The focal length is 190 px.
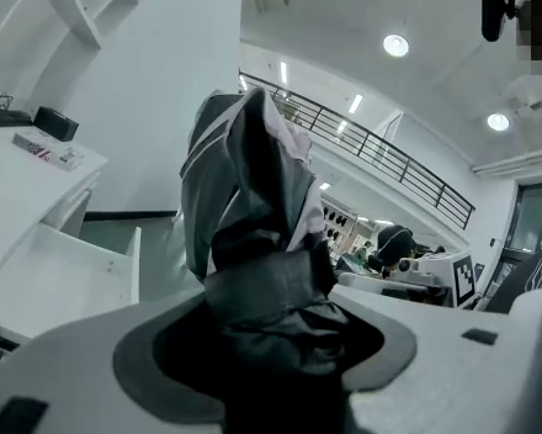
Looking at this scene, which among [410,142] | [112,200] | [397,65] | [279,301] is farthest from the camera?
[410,142]

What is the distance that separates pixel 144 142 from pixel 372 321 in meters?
1.980

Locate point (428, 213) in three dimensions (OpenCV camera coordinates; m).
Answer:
(3.946, 0.008, 3.931)

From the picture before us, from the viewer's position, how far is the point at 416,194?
3.911 m

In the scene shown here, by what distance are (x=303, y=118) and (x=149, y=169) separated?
393.8 cm

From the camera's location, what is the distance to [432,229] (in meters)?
4.072

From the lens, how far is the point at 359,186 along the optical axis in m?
4.440

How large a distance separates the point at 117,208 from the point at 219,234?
2.140m

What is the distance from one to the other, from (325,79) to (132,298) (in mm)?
6590

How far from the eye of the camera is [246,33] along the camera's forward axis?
3936 millimetres

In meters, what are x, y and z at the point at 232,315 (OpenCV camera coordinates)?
(-0.017, 0.044, 0.078)

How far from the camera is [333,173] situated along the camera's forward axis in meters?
4.564

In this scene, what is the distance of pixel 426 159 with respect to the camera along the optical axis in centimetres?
426.2

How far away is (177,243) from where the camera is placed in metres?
2.101

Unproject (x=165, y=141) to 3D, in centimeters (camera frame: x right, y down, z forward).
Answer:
(-110.9, -78.4, 168.0)

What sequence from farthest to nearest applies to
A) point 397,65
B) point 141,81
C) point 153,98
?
point 397,65
point 153,98
point 141,81

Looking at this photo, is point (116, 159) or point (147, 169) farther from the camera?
point (147, 169)

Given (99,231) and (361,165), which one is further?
(361,165)

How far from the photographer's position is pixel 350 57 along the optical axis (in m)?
3.594

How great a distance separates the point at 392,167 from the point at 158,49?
5121mm

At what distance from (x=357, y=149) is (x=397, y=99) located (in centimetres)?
198.8

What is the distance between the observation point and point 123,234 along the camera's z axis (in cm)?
151.3
